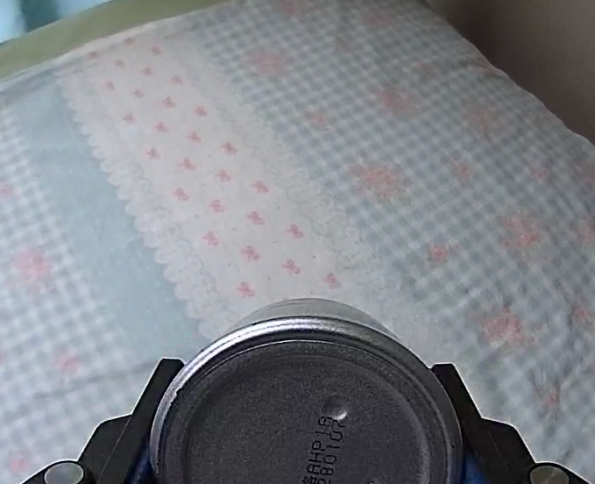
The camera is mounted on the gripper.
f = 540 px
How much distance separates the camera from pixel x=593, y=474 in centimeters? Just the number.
40.4
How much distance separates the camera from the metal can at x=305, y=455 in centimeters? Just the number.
8.6
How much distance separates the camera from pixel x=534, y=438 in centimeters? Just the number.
42.8
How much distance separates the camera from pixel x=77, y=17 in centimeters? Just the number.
65.9
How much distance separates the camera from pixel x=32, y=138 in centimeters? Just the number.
54.8
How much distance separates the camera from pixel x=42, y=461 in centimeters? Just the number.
38.7
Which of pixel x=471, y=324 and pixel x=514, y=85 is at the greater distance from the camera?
pixel x=514, y=85
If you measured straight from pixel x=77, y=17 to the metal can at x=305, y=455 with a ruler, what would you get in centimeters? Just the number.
73.6
